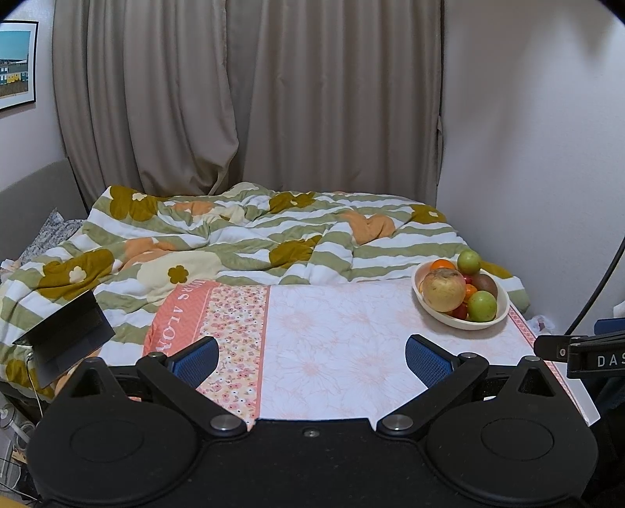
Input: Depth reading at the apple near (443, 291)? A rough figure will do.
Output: I'd estimate 16 inches.
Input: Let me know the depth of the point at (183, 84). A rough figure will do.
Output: About 43 inches from the camera.
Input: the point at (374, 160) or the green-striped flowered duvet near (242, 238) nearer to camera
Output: Should be the green-striped flowered duvet near (242, 238).
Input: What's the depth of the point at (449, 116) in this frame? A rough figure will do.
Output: I'd say 48 inches.
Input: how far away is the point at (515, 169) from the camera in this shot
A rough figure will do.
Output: 34 inches, roughly.
